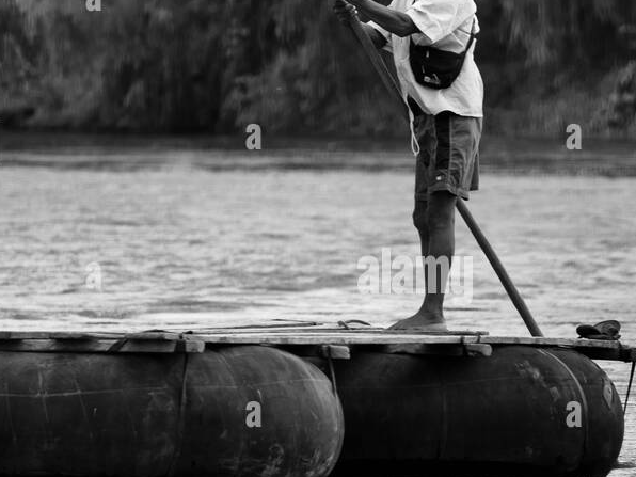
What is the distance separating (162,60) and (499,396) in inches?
1912

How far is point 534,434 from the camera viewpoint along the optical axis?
12454mm

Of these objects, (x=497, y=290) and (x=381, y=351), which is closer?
(x=381, y=351)

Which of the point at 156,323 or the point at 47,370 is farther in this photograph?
the point at 156,323

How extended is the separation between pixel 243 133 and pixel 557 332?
40108mm

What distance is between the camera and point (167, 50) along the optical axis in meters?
60.7

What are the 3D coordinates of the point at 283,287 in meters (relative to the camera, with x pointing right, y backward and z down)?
(-0.27, -24.64, 0.39)

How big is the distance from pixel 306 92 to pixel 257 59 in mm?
2278

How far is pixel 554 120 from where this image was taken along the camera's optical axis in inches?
2274

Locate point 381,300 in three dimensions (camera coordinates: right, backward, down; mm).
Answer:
(477, -23352, 465)

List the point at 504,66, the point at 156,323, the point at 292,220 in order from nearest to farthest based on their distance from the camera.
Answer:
1. the point at 156,323
2. the point at 292,220
3. the point at 504,66

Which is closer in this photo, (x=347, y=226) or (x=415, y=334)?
(x=415, y=334)

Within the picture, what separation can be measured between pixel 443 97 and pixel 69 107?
50818 mm

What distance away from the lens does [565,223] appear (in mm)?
33389

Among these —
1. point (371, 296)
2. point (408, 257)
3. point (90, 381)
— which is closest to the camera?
point (90, 381)

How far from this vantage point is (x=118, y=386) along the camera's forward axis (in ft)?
38.1

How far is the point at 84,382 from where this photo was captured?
1162cm

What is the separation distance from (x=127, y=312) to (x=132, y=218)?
12470 mm

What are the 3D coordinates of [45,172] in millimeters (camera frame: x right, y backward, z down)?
(-3943, -45190, -955)

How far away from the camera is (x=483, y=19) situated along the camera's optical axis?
2239 inches

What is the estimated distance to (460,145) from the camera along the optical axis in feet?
42.2

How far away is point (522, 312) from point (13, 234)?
18.2 m

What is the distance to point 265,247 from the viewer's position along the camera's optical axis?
96.9 feet
